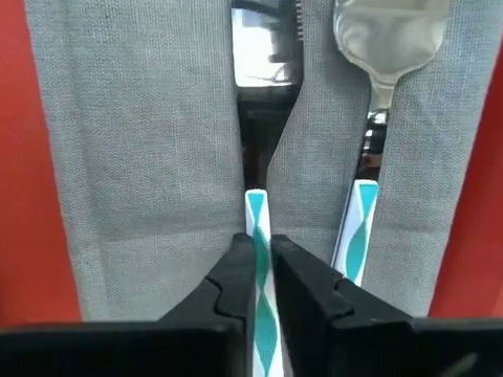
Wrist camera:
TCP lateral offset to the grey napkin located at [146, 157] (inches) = 1.5 left
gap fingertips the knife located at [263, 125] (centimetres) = 3.8
